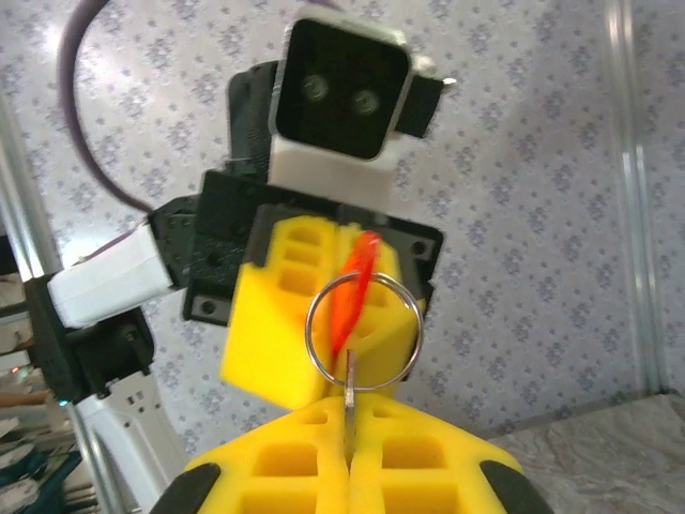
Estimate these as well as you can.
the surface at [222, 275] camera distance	6.4 in
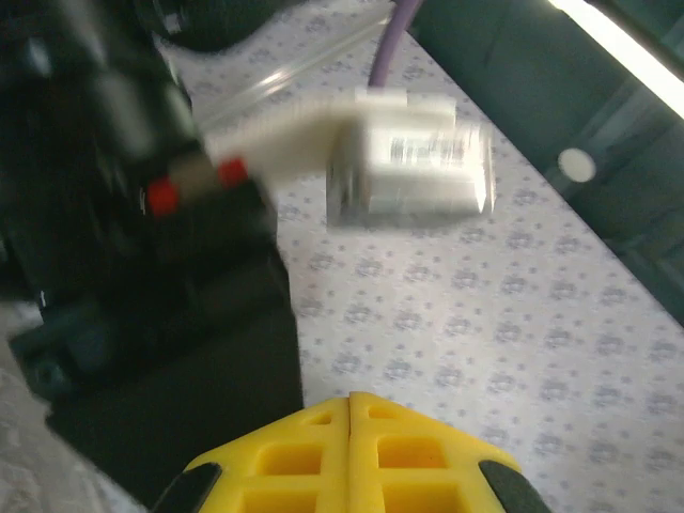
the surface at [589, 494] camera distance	25.6 in
